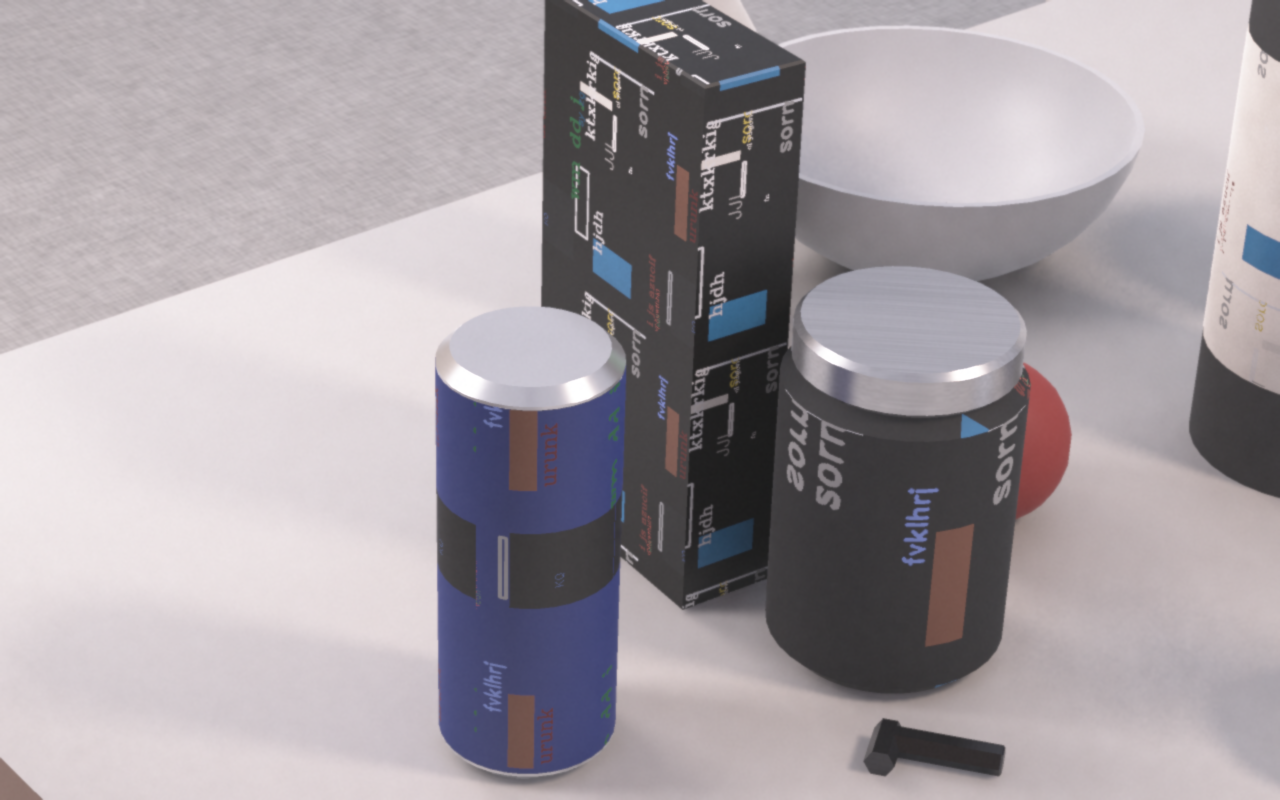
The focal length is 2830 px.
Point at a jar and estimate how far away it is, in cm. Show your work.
Location: (896, 478)
Edges: (870, 691), (917, 267)
Size in the image = √((917 - 870)² + (691 - 267)²) = 427 px
Actual size ≈ 13.1 cm
Distance = focal length × actual size / size in the image = 2830 × 13.1 / 427 = 86.8 cm
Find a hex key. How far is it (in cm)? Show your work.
Location: (930, 750)
Edges: (869, 744), (1002, 768)
Size in the image = √((1002 - 869)² + (768 - 744)²) = 135 px
Actual size ≈ 4.0 cm
Distance = focal length × actual size / size in the image = 2830 × 4.0 / 135 = 83.9 cm
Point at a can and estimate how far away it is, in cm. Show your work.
Location: (528, 538)
Edges: (530, 306), (530, 778)
Size in the image = 778 - 306 = 472 px
Actual size ≈ 14.0 cm
Distance = focal length × actual size / size in the image = 2830 × 14.0 / 472 = 83.9 cm
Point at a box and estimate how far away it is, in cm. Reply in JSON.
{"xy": [678, 263], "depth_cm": 85.4}
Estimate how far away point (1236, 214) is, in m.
0.953
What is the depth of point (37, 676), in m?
0.870
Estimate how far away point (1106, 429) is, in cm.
101.4
